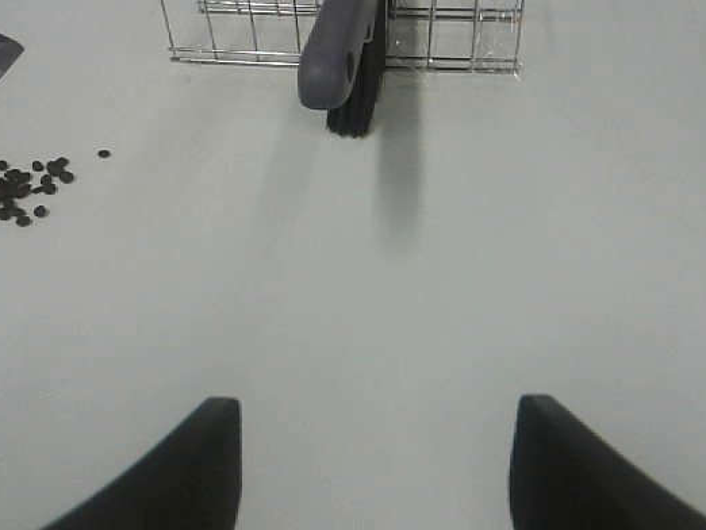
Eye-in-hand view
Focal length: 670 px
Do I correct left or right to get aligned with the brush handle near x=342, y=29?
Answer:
To line up with the brush handle near x=342, y=29, the gripper must shift left.
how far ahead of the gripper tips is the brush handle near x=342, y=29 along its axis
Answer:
The gripper's remaining advance to be level with the brush handle near x=342, y=29 is 28.4 cm.
